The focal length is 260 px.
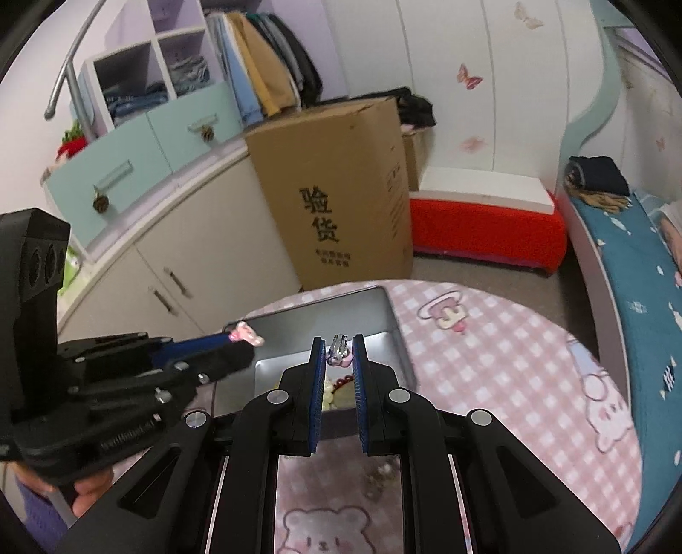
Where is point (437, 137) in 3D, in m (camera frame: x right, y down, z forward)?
(0.520, -0.749, 1.127)

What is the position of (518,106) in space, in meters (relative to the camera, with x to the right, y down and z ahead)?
(0.860, -0.838, 0.805)

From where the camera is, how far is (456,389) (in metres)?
0.195

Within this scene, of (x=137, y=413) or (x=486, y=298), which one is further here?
(x=486, y=298)

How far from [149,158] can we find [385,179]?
0.735 metres

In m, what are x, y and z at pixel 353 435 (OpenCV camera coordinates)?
(0.014, 0.124, 0.191)

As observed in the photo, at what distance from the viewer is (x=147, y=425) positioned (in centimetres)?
6.8

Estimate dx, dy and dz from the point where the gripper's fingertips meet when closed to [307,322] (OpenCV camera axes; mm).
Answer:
(-26, -3, 99)

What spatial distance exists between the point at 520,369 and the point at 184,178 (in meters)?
0.966

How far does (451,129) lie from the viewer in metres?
1.065

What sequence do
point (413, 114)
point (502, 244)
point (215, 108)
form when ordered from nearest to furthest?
point (215, 108) → point (413, 114) → point (502, 244)

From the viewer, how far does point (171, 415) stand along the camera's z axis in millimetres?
83

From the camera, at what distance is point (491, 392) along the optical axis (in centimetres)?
18.3

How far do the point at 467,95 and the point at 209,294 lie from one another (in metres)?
1.394

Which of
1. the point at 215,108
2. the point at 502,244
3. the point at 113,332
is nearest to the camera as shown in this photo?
the point at 113,332

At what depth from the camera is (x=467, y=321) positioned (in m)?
0.238

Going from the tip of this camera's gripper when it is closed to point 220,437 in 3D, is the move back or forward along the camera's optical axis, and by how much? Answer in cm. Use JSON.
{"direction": "back", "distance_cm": 6.6}

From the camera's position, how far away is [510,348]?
0.204m

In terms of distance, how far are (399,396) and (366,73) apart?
1.436 metres

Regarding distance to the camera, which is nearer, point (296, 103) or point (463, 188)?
point (296, 103)

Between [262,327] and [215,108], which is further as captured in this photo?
[215,108]

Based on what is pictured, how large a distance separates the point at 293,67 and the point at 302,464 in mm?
1327

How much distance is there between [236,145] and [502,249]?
1230 mm

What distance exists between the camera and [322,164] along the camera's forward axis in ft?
2.373

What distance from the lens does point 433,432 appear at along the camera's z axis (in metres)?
0.060

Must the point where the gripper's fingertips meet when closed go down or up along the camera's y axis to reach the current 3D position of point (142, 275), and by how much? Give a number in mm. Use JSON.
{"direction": "up", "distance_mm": 59}

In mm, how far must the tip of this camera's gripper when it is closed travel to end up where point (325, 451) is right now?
115
